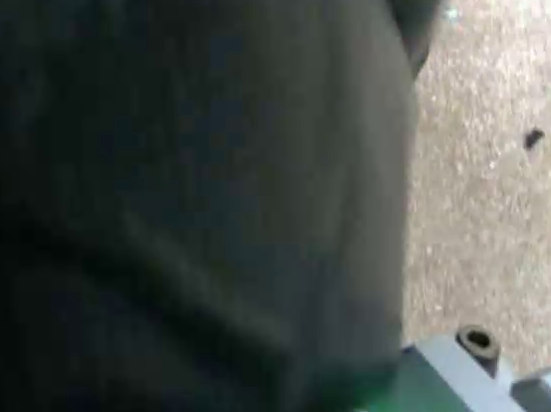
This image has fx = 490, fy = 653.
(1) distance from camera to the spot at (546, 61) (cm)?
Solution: 35.1 centimeters
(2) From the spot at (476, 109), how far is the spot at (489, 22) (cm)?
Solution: 5.3 centimeters
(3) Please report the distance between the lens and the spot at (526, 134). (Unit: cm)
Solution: 34.4 centimeters
